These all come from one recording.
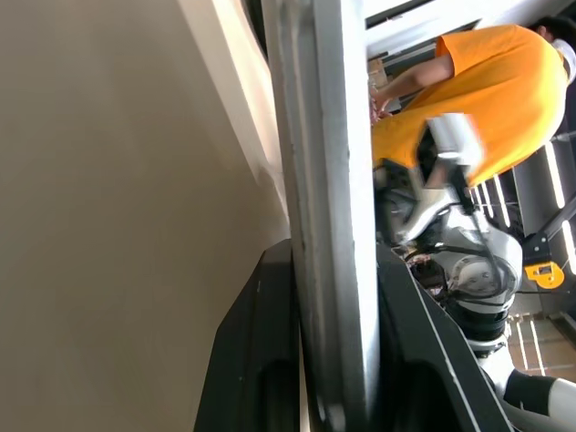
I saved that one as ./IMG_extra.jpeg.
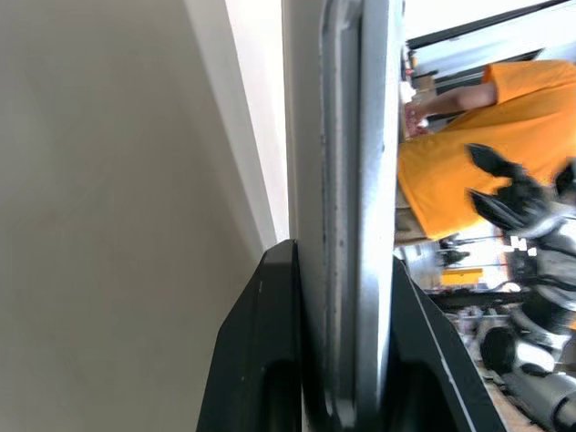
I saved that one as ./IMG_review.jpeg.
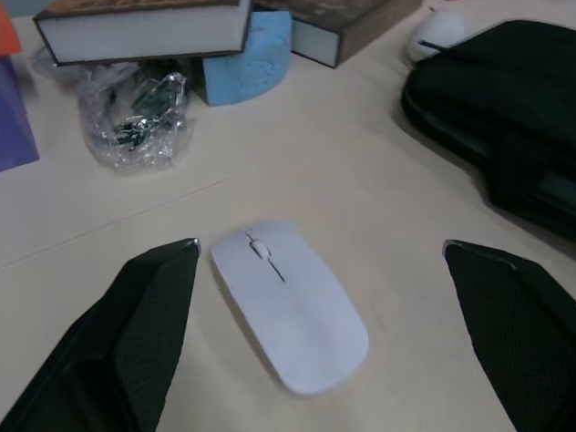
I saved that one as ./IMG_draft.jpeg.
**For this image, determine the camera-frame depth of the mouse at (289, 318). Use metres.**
0.204 metres

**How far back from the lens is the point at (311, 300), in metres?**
0.210 metres

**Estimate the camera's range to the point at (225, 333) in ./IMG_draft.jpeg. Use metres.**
0.201 metres

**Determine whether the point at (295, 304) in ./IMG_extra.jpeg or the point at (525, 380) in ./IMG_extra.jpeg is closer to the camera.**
the point at (295, 304) in ./IMG_extra.jpeg

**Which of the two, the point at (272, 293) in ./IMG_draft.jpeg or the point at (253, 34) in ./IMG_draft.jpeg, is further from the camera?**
the point at (253, 34) in ./IMG_draft.jpeg

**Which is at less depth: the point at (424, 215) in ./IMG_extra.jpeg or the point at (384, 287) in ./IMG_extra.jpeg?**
the point at (384, 287) in ./IMG_extra.jpeg

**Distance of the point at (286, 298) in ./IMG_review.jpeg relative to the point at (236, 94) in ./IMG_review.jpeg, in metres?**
0.179 metres

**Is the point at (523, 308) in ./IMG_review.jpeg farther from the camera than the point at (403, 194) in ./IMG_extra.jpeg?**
yes

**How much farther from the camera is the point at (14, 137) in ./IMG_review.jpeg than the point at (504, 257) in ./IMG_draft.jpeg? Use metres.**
0.026 metres

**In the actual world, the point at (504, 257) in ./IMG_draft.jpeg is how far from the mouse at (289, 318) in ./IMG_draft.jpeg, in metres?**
0.143 metres

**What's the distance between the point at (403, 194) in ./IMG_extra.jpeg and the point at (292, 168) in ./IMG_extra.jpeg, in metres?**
0.257 metres

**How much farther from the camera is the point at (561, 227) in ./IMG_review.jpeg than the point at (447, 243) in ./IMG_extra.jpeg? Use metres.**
0.097 metres

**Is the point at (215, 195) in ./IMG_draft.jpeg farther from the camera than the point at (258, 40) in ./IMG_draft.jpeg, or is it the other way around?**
the point at (258, 40) in ./IMG_draft.jpeg

